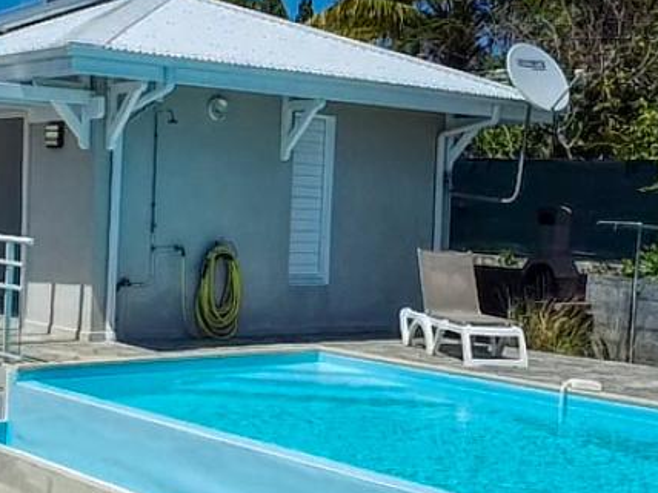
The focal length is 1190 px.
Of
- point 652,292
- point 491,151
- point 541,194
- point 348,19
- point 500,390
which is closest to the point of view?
point 500,390

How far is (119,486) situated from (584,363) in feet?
21.4

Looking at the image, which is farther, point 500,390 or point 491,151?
point 491,151

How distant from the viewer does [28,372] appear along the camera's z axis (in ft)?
31.4

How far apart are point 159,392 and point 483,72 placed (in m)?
14.4

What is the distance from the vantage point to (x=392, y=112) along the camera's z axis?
585 inches

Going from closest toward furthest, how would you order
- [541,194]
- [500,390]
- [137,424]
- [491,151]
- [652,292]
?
[137,424] < [500,390] < [652,292] < [541,194] < [491,151]

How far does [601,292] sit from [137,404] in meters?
6.00

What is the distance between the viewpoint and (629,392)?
1081cm

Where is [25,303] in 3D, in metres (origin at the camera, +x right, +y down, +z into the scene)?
(-3.02, 0.56, 11.62)

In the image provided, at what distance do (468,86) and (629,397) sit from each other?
573 centimetres

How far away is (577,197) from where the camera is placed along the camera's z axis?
54.1ft

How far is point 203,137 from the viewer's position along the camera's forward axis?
12.8 meters

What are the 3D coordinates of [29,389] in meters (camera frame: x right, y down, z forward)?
(-2.38, 1.14, 9.27)

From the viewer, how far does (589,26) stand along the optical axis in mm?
21788

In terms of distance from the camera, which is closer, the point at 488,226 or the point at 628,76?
the point at 488,226

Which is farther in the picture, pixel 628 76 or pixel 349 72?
pixel 628 76

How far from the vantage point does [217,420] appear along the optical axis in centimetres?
1015

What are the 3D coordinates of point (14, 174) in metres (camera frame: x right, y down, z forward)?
(-3.90, -0.90, 14.51)

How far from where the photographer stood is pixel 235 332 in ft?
42.9

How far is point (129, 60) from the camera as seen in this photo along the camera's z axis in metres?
10.9

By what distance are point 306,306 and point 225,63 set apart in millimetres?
3382

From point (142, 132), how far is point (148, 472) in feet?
16.5
